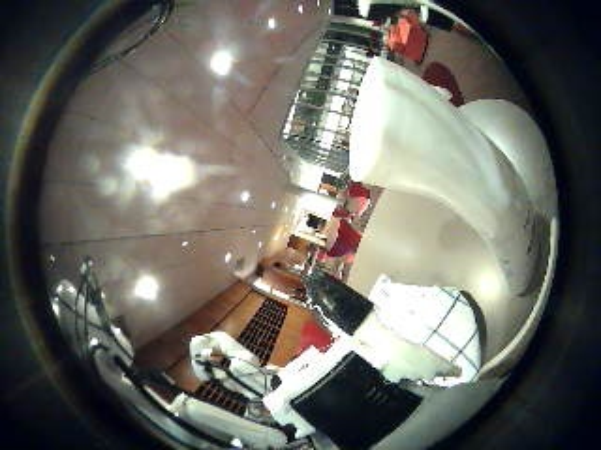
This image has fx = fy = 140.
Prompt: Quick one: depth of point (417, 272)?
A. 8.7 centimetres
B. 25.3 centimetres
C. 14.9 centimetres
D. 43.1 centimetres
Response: B. 25.3 centimetres

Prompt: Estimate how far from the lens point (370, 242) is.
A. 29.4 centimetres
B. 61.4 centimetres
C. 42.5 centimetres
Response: B. 61.4 centimetres

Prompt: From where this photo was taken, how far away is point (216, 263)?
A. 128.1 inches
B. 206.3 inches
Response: A. 128.1 inches

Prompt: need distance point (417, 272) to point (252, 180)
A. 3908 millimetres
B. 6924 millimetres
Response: A. 3908 millimetres

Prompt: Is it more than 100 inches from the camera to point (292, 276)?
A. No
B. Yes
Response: B. Yes

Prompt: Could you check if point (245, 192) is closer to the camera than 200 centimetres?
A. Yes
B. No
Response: B. No

